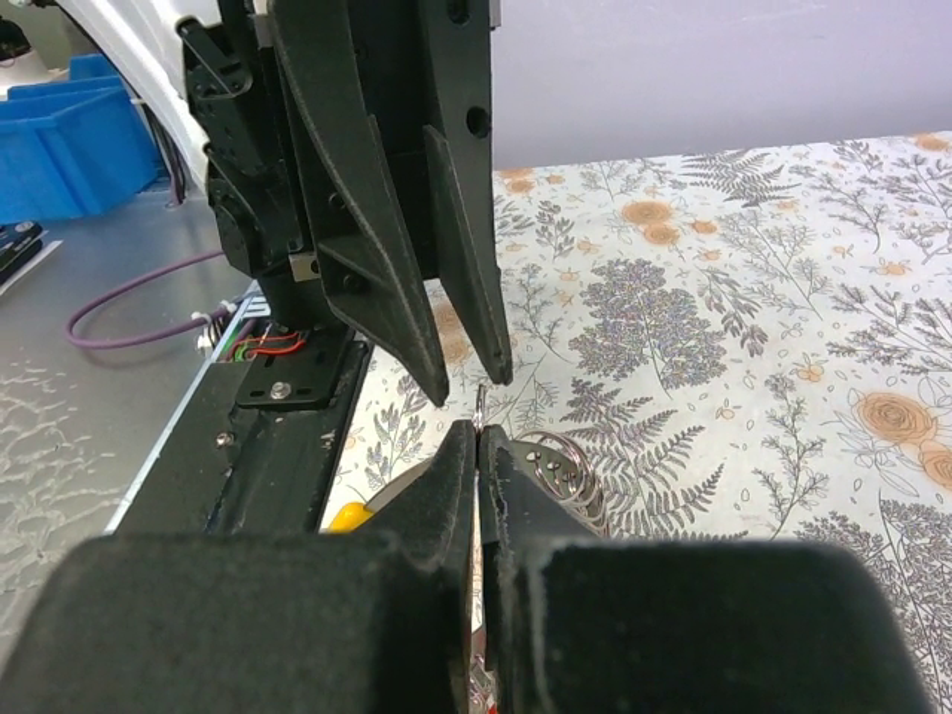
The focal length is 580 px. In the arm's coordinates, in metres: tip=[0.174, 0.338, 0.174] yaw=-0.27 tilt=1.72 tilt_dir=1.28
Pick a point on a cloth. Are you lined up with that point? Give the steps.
Cloth: pixel (732, 316)
Spot straight below the gripper: (528, 683)
Offset right in the picture ≈ 0.161 m
Offset up in the picture ≈ 0.240 m
Picture right, in the arm's axes = (cos(yaw), sin(yaw)) = (cos(-0.27), sin(-0.27)) = (0.964, -0.267)
Picture up, in the arm's axes = (-sin(yaw), cos(yaw)) = (0.267, 0.964)
Move = offset right × picture right + offset up × picture up = 0.161 × (0.964, -0.267) + 0.240 × (0.267, 0.964) = (0.219, 0.188) m
Goal = tip + move = (0.174, 0.338) + (0.219, 0.188) = (0.393, 0.526) m
Length of the move = √(0.219² + 0.188²) = 0.289 m
Lined up (within 0.02 m)? 0.289 ≥ 0.02, so no
